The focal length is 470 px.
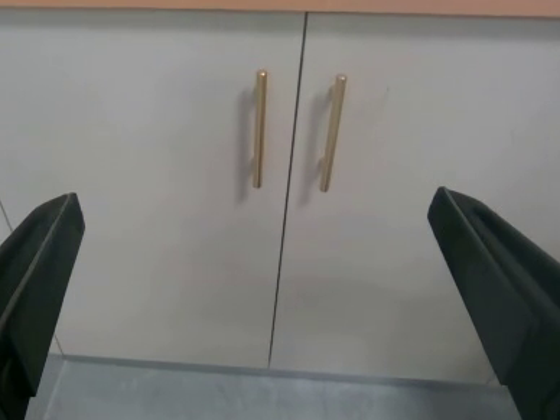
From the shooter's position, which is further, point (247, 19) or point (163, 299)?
point (163, 299)

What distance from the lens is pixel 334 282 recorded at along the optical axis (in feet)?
2.37

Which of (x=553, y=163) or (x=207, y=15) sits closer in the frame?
(x=207, y=15)

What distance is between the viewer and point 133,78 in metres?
0.51

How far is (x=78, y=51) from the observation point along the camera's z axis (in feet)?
1.58

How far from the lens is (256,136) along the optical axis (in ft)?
1.69

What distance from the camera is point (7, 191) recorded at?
0.60 m

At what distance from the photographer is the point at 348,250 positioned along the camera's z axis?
677 mm

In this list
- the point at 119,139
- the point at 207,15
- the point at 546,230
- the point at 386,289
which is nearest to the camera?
the point at 207,15

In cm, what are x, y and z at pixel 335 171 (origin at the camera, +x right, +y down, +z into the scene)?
(6.4, -4.7, 58.8)

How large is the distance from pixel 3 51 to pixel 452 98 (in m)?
0.48

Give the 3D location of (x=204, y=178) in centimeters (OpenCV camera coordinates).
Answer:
(-9.8, -4.0, 59.2)

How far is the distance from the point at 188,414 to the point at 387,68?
0.75m

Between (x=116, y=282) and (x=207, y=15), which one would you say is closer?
(x=207, y=15)

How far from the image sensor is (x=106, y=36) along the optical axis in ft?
1.56

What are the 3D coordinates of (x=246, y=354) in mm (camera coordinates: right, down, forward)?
(-65, 266, 854)

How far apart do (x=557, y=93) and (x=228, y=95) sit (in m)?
0.34

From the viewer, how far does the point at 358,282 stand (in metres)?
0.72

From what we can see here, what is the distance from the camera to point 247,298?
0.75 m

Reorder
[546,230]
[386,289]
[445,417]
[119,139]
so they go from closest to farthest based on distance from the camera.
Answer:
[119,139] → [546,230] → [386,289] → [445,417]

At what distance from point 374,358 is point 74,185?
590 millimetres

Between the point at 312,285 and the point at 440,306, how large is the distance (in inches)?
8.03

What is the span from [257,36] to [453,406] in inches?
32.82
